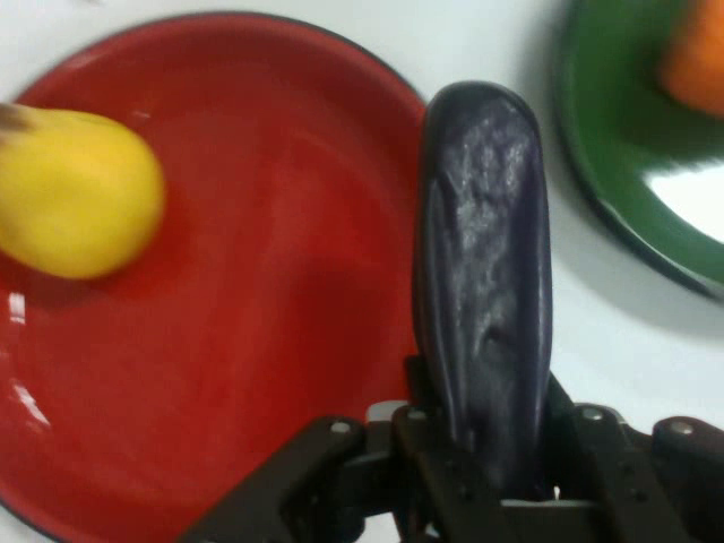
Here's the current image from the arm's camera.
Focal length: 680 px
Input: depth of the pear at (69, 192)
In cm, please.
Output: It's roughly 27.2 cm from the lens.
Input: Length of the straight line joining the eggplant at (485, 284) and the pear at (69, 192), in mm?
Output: approx 189 mm
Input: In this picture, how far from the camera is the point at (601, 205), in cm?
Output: It's 30.6 cm away.
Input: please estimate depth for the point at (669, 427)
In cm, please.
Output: I'd estimate 14.2 cm.
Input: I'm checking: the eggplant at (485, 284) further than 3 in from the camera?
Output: Yes
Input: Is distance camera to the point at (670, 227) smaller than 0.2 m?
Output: No
